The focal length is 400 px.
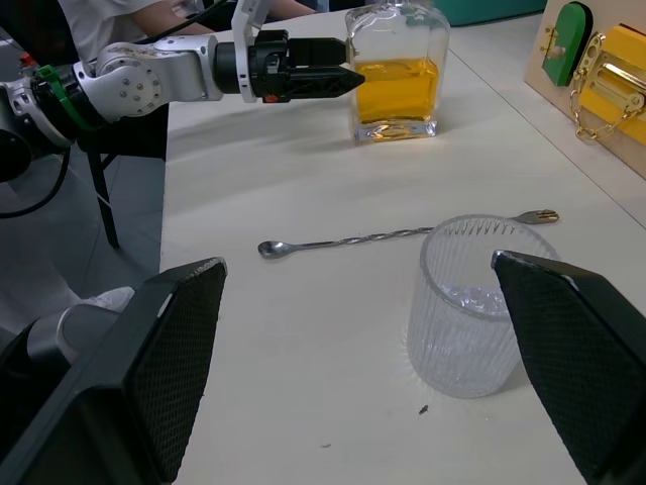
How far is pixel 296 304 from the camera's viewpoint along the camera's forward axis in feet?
0.976

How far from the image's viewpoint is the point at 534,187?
363 mm

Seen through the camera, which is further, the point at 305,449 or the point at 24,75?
the point at 24,75

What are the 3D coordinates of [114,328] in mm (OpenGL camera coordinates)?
(-34, -15, -64)

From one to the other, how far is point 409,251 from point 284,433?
16.8 cm

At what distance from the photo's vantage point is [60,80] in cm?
35.2

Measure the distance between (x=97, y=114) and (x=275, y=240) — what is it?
210mm

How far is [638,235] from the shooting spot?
1.033 feet

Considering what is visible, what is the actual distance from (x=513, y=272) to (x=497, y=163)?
0.332m

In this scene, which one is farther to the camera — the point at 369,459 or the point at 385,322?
the point at 385,322

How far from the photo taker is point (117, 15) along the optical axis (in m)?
0.730

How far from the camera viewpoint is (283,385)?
0.844 feet

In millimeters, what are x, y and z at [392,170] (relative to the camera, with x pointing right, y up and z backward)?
(69, 68, -394)

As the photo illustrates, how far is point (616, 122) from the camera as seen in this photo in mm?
350

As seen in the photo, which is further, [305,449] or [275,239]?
[275,239]

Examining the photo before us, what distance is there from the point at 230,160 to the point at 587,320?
0.393m

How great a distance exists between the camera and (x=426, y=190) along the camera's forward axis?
0.371 meters

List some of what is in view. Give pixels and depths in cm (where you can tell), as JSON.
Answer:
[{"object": "long spoon", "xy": [384, 236], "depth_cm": 33.4}, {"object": "glass", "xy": [473, 308]}]
